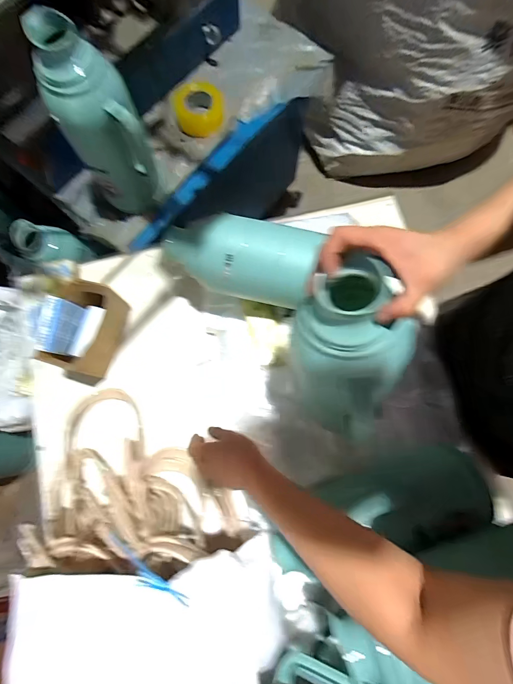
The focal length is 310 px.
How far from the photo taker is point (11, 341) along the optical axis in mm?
906

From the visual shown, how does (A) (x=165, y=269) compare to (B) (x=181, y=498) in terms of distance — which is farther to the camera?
(A) (x=165, y=269)

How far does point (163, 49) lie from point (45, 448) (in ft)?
3.357

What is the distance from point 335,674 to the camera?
391 millimetres

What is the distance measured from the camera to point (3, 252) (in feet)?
3.900

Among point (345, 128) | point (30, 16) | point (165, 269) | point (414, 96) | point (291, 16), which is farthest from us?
point (291, 16)

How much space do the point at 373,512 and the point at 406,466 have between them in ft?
0.603

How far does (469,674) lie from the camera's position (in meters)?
0.211

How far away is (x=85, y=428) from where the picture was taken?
68.4 centimetres

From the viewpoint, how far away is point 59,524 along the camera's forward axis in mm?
584

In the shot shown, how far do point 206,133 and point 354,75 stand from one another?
2.124 feet

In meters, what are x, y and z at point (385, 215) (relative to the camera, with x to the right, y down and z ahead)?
(0.350, -0.339, 0.853)

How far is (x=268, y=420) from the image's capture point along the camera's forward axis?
0.606 m

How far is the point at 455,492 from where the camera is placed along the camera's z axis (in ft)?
1.665

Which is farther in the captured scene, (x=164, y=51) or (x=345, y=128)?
(x=345, y=128)

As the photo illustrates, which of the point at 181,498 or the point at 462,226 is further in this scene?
the point at 181,498

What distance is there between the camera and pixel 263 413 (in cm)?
61.0

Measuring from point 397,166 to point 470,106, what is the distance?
1.140 feet

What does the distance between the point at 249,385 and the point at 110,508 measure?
1.201 ft

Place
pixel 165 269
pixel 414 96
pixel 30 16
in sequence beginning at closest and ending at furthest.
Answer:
1. pixel 30 16
2. pixel 165 269
3. pixel 414 96

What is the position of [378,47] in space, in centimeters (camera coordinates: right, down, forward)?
(39.5, -94.8, 104.4)

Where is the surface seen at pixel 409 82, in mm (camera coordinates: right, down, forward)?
(527, -890, 1108)

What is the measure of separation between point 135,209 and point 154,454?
0.614 m
